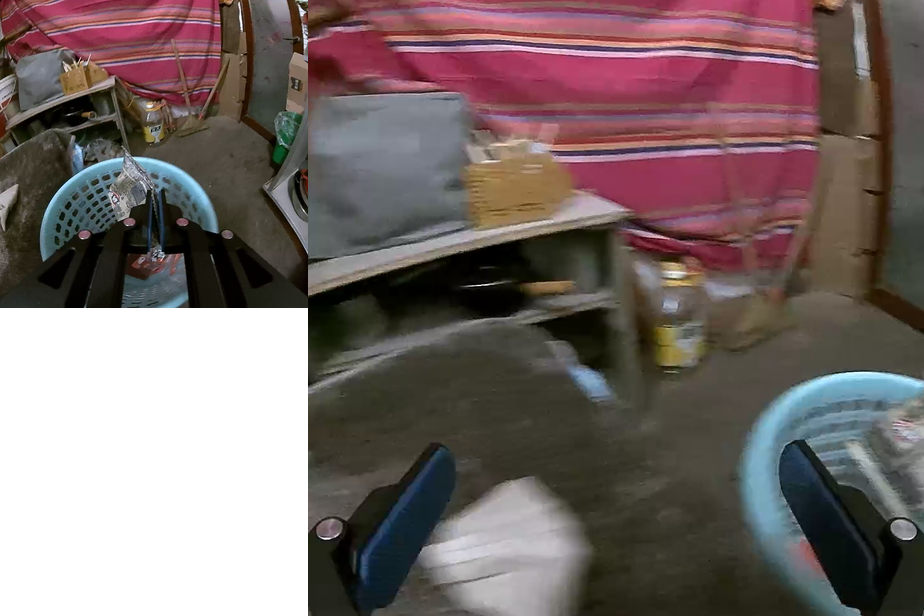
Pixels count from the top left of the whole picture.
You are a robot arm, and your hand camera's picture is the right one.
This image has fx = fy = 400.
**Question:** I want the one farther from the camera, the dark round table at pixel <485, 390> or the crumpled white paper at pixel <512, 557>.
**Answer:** The dark round table

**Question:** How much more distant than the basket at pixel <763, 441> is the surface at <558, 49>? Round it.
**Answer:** 0.68 metres

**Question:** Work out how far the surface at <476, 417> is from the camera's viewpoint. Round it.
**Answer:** 0.32 metres

